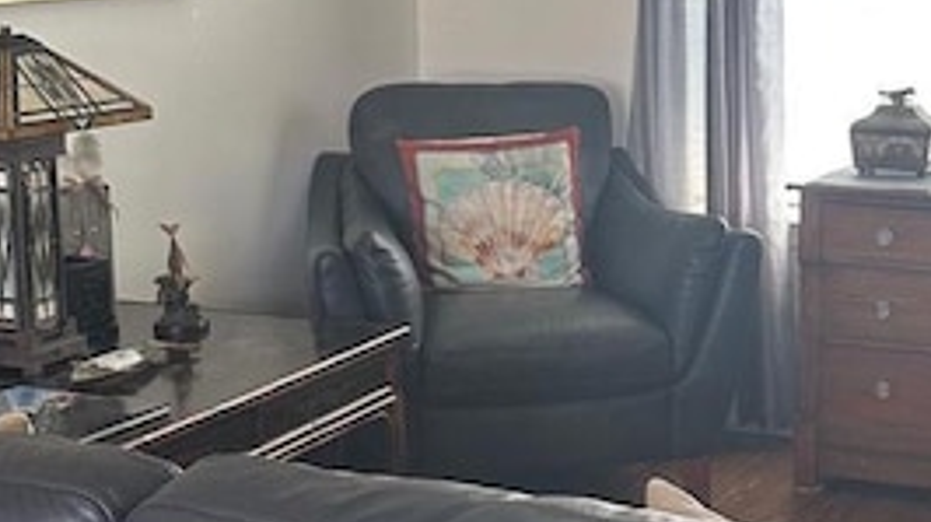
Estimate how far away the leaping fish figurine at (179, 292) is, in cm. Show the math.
Edges: (175, 224), (175, 359)
Actual span ≈ 25.1 cm
Span in the image = 359 − 224 = 135 px
Focal length ≈ 2090 px
Distance = focal length × actual span ÷ span in the image = 2090 × 25.1 ÷ 135 = 388.6 cm
